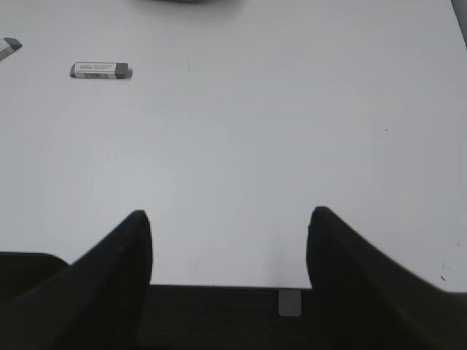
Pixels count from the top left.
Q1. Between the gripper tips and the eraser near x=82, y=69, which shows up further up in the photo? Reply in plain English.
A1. The eraser near x=82, y=69 is further up in the photo.

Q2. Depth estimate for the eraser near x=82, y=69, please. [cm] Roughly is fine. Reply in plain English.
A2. From the lens, the eraser near x=82, y=69 is about 39 cm away.

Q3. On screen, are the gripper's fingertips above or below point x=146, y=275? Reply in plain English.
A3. The gripper's fingertips appear above point x=146, y=275 in the 2D image.

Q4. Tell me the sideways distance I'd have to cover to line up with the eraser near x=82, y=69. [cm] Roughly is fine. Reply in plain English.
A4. To be in line with the eraser near x=82, y=69, the fingertips should slide 16 cm left.

